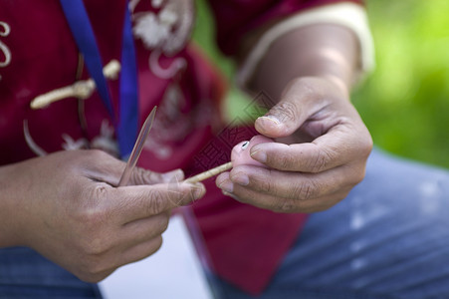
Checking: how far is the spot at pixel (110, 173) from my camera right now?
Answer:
51.1 centimetres
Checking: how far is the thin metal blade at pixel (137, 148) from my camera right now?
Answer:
49.0 centimetres
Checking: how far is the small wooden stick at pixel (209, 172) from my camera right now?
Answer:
49.4 centimetres
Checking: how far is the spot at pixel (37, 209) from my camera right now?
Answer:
51.2 centimetres
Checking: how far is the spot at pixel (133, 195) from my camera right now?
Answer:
48.8 centimetres
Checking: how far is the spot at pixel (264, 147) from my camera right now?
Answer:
47.4 centimetres
